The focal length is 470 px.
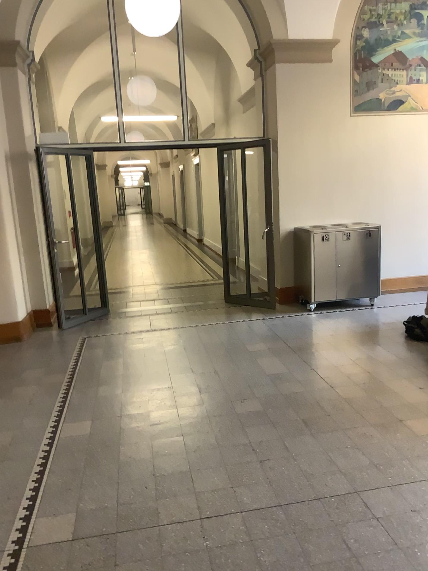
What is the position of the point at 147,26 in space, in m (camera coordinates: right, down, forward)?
(-0.59, -2.25, 4.21)

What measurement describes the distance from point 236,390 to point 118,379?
103cm

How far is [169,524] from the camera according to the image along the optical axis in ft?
7.35

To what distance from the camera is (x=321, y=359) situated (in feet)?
13.7

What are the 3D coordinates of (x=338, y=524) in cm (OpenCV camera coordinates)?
(58, 112, 217)

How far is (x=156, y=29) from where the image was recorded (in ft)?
13.8

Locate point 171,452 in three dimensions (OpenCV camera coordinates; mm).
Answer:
(-249, 1042, 2842)

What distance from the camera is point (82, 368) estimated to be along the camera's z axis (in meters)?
4.29

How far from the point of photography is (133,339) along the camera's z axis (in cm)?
498

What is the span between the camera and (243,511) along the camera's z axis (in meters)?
2.30

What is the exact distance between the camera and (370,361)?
13.4ft

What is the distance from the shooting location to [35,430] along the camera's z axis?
3.21 metres

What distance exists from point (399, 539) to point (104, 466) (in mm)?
1590

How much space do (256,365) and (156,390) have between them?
93 cm

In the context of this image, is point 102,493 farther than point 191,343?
No

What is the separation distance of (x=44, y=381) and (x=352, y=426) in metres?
2.54

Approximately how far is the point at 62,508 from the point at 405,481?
176cm

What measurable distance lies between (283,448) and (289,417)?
398 mm

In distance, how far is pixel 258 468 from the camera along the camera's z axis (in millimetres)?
2631
